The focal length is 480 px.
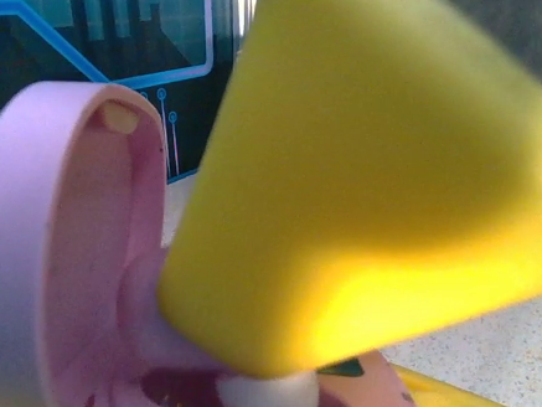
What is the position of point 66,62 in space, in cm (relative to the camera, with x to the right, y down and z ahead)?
(-25.2, -17.3, 58.4)

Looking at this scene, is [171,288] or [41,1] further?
[41,1]

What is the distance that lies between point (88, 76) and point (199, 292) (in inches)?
25.07

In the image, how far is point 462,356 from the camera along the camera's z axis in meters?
0.383

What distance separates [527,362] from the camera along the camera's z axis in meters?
0.378

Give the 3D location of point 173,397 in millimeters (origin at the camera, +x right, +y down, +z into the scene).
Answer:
(-12, 24, 59)

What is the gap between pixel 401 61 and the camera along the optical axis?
0.030 m

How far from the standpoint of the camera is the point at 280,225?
3.8cm

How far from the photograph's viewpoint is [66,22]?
0.573 meters

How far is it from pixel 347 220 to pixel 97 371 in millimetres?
41

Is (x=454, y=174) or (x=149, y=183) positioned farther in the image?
(x=149, y=183)

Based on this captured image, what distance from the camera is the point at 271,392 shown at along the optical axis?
2.06 inches

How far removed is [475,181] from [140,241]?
0.207 feet

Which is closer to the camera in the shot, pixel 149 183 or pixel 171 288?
pixel 171 288

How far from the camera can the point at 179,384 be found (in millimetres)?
60

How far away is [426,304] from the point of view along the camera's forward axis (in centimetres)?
3.8

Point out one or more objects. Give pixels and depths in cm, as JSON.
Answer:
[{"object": "pink charging case", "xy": [40, 276], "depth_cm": 3.9}]

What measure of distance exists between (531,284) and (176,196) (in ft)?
2.185
